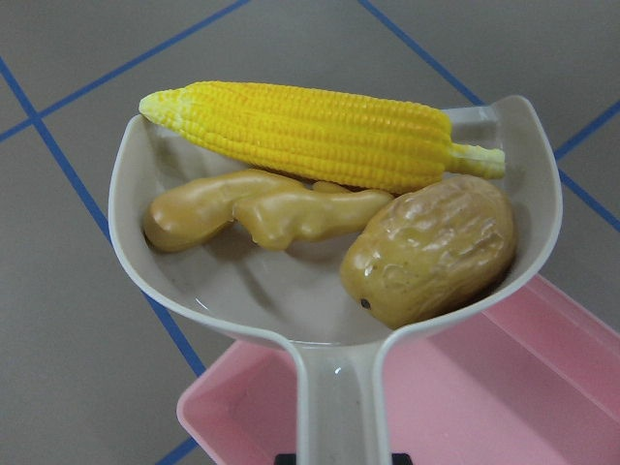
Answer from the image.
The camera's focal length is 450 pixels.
Prompt: A robot must accept the correct claim about distance to the camera. Which does it accept: the corn is nearer or the handle is nearer?
Response: the handle is nearer

Prompt: Suppose a depth sensor read the corn as exactly as far away as the handle, and the reading for the handle was accurate. Was the reading for the corn too high or too low?
Response: too low

